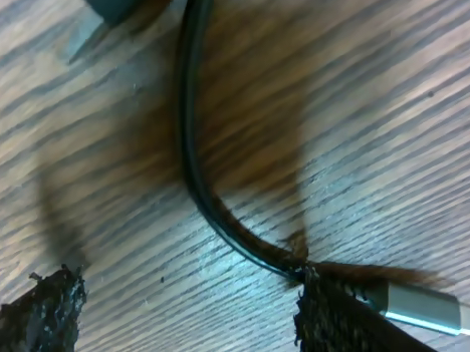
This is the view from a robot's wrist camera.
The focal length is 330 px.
1. How much lateral travel brings the tool tip in line with the silvery metal plug? No need to be exact.
3 inches right
